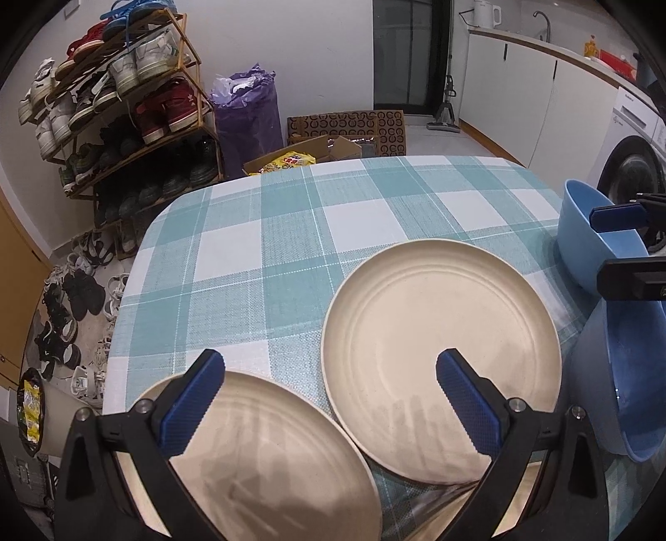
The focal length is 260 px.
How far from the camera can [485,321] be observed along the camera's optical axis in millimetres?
190

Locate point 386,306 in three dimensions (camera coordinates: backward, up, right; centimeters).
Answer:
(-20.6, -2.5, 4.5)

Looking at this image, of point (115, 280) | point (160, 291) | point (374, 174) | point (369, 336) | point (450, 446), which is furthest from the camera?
point (115, 280)

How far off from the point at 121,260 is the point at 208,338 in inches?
44.09

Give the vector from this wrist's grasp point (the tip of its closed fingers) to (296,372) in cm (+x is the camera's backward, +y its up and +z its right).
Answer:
(-4.8, -3.6, -2.5)

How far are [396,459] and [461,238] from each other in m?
0.227

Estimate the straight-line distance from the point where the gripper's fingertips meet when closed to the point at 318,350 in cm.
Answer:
6.3

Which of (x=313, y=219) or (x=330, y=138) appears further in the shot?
(x=330, y=138)

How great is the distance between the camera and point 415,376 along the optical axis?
6.75 inches

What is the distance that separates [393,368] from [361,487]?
91 millimetres

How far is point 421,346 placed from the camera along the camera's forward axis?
0.610 feet

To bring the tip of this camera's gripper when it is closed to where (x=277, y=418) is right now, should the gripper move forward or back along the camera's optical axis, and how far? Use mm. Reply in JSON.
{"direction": "forward", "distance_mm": 19}

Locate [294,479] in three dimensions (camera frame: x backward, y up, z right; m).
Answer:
(-0.126, -0.131, -0.024)

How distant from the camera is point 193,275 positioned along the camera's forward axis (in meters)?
0.240

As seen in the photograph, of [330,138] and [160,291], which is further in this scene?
[330,138]

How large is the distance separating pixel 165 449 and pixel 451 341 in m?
0.199

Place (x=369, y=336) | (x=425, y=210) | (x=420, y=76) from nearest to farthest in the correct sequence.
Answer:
(x=369, y=336), (x=425, y=210), (x=420, y=76)

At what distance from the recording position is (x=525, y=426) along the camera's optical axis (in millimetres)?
51

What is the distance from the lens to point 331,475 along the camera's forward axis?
0.125 m

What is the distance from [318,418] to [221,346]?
104mm

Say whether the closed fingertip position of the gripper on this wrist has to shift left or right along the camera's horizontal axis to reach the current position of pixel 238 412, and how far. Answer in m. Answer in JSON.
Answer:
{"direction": "left", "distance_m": 0.066}

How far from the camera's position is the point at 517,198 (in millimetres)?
304

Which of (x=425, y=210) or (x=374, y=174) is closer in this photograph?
(x=425, y=210)

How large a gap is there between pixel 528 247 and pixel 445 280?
14.9 centimetres

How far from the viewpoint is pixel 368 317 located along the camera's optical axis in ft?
0.658

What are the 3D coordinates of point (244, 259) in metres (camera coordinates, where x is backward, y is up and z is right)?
(-0.250, 0.018, -0.089)

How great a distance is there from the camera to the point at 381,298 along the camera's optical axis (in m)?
0.207
